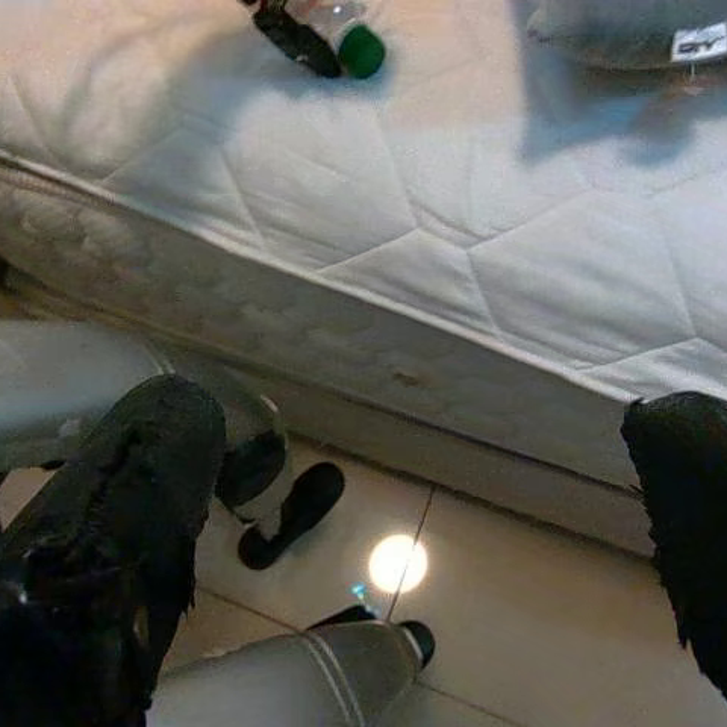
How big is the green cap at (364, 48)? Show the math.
Real size ≈ 2.8 cm
Edge pixels: (344, 69), (377, 37)
Size in pixels = sqrt((377 - 344)^2 + (69 - 37)^2) = 46 px
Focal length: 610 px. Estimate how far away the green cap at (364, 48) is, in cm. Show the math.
Depth = focal length * real size / size in pixels = 610 * 2.8 / 46 = 37.1 cm
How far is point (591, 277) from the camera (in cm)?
36.9
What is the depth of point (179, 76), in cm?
41.1
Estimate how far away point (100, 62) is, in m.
0.423
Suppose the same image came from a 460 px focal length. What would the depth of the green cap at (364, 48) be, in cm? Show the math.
Depth = focal length * real size / size in pixels = 460 * 2.8 / 46 = 28.0 cm
